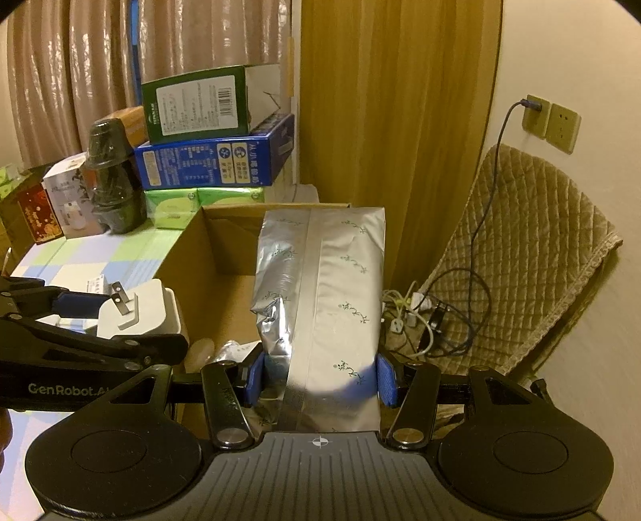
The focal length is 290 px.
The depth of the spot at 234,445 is fifty-four millimetres.
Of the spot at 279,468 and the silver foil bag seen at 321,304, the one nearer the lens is the spot at 279,468.
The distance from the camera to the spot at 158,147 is four hundred forty-five millimetres.
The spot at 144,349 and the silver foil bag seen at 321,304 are ninety millimetres apart.
